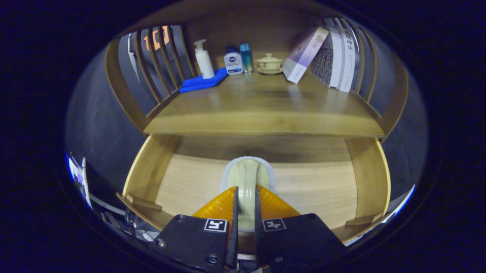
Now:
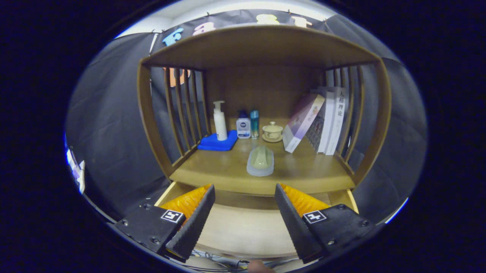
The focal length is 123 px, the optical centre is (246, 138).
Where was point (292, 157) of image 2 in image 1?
[298, 88]
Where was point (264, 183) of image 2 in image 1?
[262, 116]
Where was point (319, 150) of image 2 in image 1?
[331, 84]
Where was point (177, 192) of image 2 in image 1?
[157, 148]
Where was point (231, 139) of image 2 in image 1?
[219, 76]
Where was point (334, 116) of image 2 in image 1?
[344, 51]
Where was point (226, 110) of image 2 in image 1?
[210, 49]
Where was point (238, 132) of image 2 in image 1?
[227, 68]
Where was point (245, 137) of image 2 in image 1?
[237, 72]
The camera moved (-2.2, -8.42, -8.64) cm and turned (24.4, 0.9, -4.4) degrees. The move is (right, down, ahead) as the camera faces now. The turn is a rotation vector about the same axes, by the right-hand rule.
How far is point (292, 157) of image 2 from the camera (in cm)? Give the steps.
Same point in image 1: (298, 88)
Lens distortion: too large to triangulate
Estimated depth ≈ 38.3 cm
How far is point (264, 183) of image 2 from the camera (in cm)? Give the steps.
Same point in image 1: (262, 116)
Lens distortion: too large to triangulate
Estimated depth ≈ 28.0 cm
